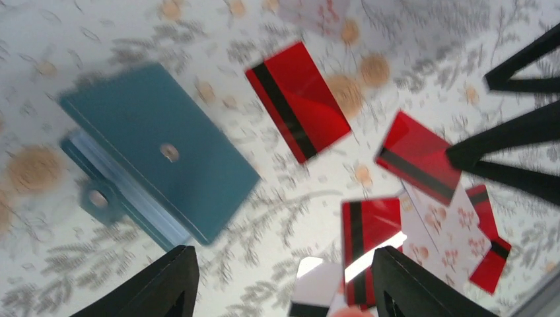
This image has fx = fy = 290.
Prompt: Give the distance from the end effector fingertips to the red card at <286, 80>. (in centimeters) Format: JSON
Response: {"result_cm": 15.9}

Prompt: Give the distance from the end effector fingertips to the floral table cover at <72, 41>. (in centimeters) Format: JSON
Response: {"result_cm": 19.9}

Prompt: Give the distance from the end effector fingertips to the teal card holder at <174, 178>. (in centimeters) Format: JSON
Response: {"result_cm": 9.0}

